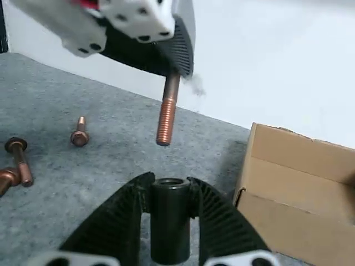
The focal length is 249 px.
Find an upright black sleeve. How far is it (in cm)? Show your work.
Position in the image: (168, 218)
Edge pixels: (150, 221), (190, 222)
Size in the image = √((190 - 150)² + (222 - 221)²) = 40 px
Actual size ≈ 1.8 cm
Distance from the camera = focal length × actual size / size in the image = 249 × 1.8 / 40 = 11.2 cm
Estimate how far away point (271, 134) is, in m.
0.323
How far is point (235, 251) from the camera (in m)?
0.078
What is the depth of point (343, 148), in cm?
30.3
